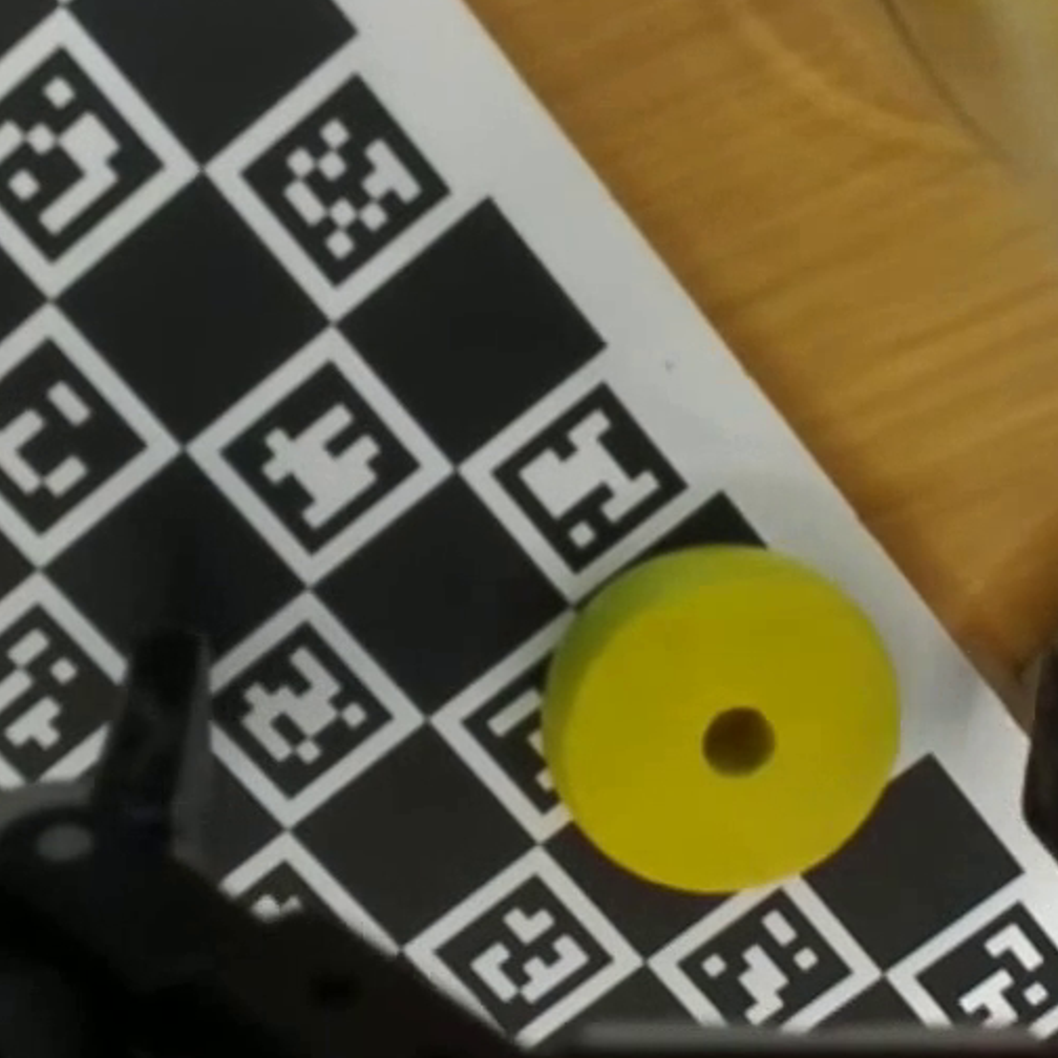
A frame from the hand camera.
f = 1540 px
What would you say the width of the holed yellow disc is? In m, please. Tell me briefly. 0.037 meters wide.
